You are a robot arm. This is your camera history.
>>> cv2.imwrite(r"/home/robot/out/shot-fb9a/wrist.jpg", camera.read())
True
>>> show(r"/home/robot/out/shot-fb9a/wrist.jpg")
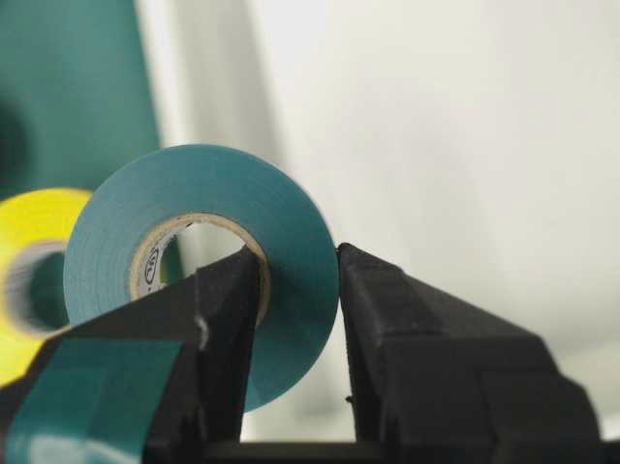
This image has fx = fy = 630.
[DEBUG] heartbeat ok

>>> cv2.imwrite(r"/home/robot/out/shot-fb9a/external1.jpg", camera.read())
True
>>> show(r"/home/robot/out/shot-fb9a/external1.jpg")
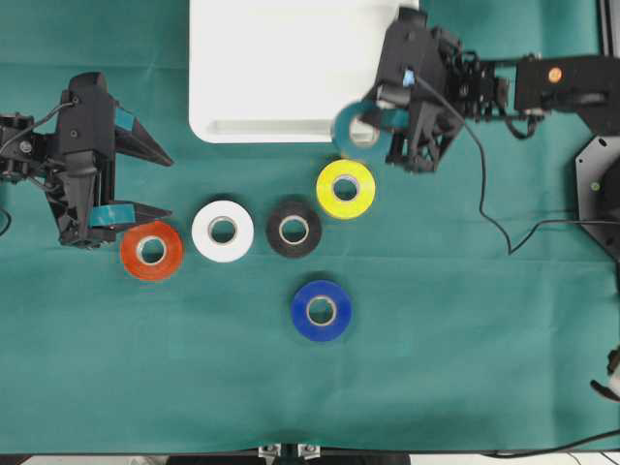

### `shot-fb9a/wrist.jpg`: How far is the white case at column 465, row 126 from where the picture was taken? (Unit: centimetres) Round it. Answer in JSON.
{"estimate_cm": 26}

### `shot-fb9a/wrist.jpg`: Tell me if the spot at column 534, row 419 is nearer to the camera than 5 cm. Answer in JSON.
{"estimate": false}

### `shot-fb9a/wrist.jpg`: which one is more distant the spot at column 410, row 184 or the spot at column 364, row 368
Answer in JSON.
{"estimate": "spot at column 410, row 184"}

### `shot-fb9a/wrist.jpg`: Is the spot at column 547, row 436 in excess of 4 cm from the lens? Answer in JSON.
{"estimate": true}

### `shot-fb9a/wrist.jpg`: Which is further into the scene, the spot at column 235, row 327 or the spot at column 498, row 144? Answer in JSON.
{"estimate": "spot at column 498, row 144"}

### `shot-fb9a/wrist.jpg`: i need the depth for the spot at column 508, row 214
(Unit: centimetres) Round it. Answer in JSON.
{"estimate_cm": 25}

